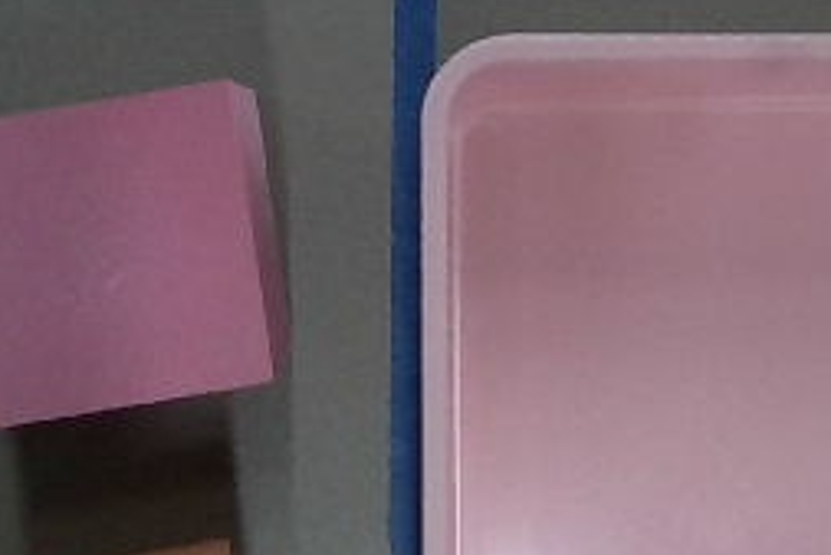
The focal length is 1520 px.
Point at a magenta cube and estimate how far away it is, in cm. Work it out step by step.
Position in the image: (103, 228)
Edges: (87, 105), (134, 404)
Size in pixels = sqrt((134 - 87)**2 + (404 - 105)**2) = 303 px
Real size ~ 5.8 cm
Depth = focal length * real size / size in pixels = 1520 * 5.8 / 303 = 29.1 cm
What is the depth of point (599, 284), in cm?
35.3
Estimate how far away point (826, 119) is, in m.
0.35
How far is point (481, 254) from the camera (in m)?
0.35
